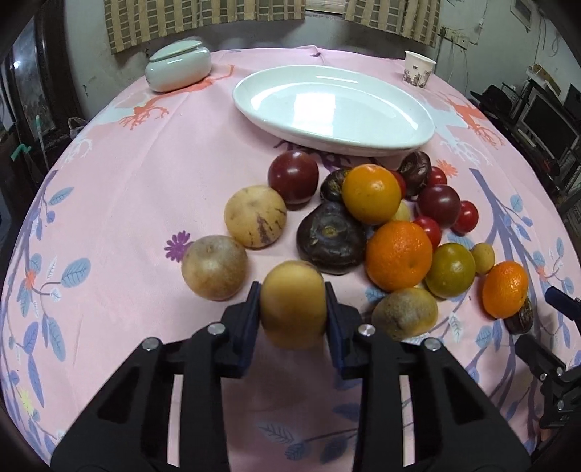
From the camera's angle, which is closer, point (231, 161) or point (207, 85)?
point (231, 161)

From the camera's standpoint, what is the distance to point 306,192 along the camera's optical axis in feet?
0.52

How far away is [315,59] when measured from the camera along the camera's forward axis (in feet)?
1.30

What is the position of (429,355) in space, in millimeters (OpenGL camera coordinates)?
(49, -44, -58)

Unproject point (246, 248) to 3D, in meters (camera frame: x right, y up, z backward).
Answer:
(-0.030, -0.012, -0.152)

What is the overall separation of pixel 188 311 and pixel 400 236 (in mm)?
137

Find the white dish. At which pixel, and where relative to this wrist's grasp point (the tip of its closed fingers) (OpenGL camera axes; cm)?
[333, 110], offset (5.6, 19.0, -12.7)

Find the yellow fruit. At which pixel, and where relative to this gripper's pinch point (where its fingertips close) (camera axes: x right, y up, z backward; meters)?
(292, 303), offset (0.001, 0.003, 0.036)

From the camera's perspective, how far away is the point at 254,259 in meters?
0.15

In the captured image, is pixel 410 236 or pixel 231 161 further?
pixel 231 161

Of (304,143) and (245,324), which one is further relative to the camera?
(304,143)

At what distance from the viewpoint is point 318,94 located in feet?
0.94

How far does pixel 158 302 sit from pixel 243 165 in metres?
0.14

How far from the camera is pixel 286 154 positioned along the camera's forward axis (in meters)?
0.16

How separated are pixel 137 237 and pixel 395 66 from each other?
27.08 inches

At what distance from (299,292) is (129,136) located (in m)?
0.30

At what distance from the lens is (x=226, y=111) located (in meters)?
0.25

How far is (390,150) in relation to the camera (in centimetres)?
17.5

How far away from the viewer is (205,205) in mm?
172
